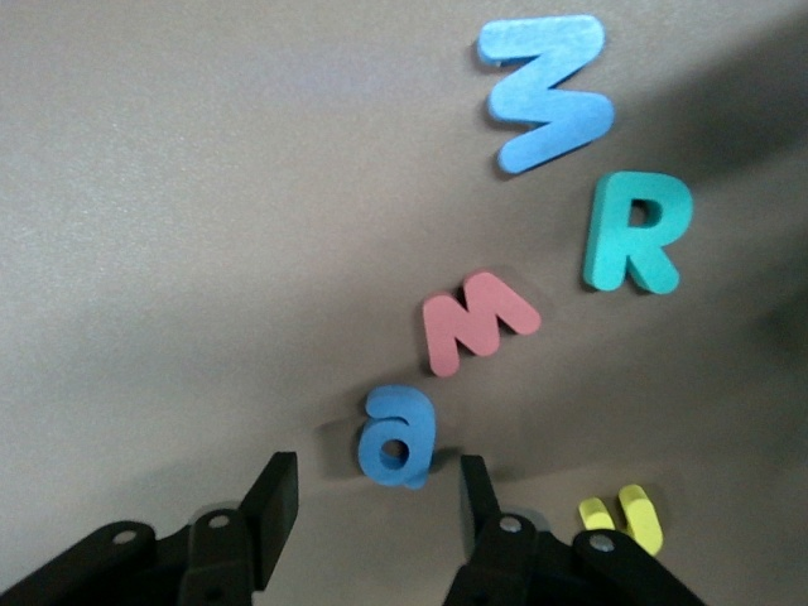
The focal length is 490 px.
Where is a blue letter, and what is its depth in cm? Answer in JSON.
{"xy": [619, 246], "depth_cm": 13.9}
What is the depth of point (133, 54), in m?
0.134
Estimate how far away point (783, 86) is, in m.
0.133
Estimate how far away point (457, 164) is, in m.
0.141
